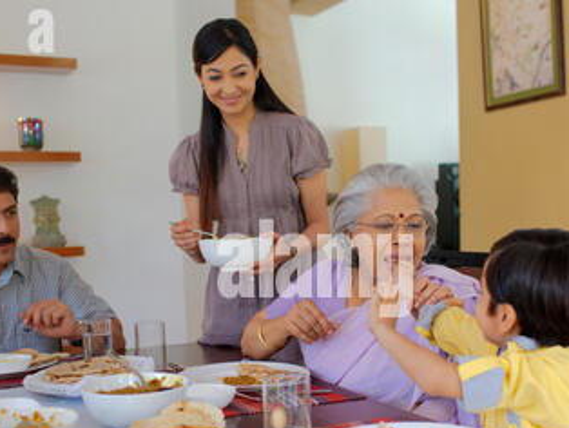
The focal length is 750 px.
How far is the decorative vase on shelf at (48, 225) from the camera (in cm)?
396.7
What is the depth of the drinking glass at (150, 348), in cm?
188.9
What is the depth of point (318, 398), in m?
1.62
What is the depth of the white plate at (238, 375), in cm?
189.4
